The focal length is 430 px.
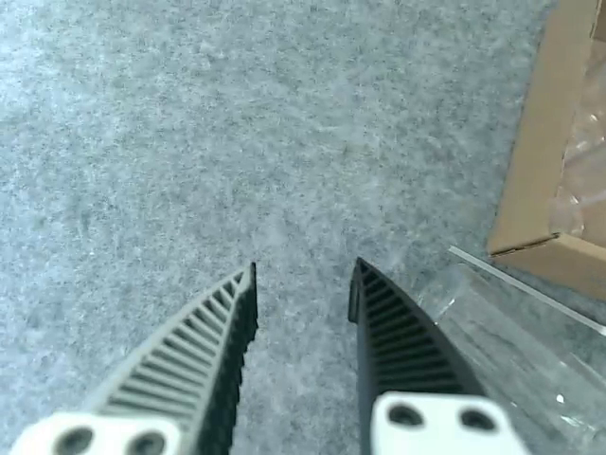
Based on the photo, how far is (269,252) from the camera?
0.22 metres

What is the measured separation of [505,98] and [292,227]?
0.470ft

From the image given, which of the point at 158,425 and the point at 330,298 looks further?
the point at 330,298

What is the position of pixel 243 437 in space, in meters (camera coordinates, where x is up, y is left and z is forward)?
(-0.099, 0.028, 0.205)

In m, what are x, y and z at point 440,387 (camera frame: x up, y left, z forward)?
(-0.030, -0.027, 0.083)

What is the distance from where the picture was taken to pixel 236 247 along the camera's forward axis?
0.23m

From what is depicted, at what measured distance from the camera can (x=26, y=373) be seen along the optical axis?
0.681 feet

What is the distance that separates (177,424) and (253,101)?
0.20m

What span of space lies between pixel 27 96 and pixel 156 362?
0.23m

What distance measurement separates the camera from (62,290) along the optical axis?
0.22 m

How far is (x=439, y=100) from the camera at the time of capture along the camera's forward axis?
9.58 inches

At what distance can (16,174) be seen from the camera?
23.3cm

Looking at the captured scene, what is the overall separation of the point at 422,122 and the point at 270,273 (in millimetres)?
120

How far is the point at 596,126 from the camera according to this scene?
220 millimetres

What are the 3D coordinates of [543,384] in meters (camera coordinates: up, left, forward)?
(-0.073, -0.116, 0.205)

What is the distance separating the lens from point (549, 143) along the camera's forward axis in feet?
0.65

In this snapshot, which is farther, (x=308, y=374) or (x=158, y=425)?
(x=308, y=374)

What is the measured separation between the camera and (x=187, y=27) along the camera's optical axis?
0.26 meters

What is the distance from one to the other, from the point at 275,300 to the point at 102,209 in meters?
0.10

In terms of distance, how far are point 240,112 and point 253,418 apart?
0.16 m

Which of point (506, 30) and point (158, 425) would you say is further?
point (506, 30)
